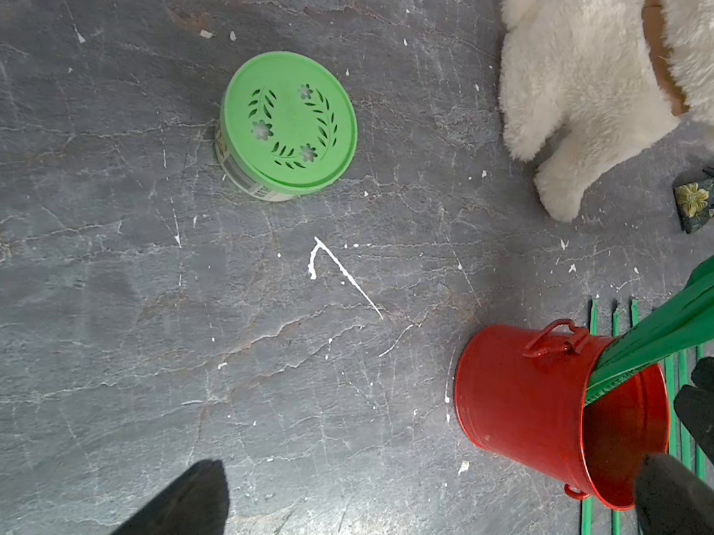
Determine whether the surface at 646,72 is located at a distance greater than 10 centimeters from the camera.
A. Yes B. No

A.

Hey, which is nearer the camera, the surface at 322,142 or the surface at 393,484?
A. the surface at 322,142 B. the surface at 393,484

A.

Find the difference in distance from the camera, the surface at 666,213 versus the surface at 403,278.
A. 15.9 centimeters B. 10.3 centimeters

A.

Quick sanity check: the surface at 681,473 more than 3 centimeters out from the camera?
A. Yes B. No

A.

What's the camera's distance to the surface at 288,234?
A. 18.0 centimeters B. 41.5 centimeters C. 27.3 centimeters D. 11.9 centimeters

C.

how far away is the surface at 393,484 from the surface at 403,278
A. 26.3 centimeters B. 13.0 centimeters

B.

